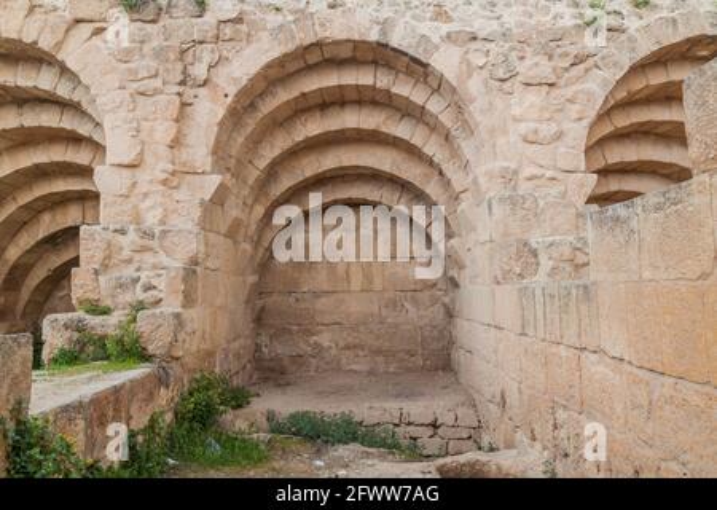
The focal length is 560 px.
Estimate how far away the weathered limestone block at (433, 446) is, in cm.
583.2
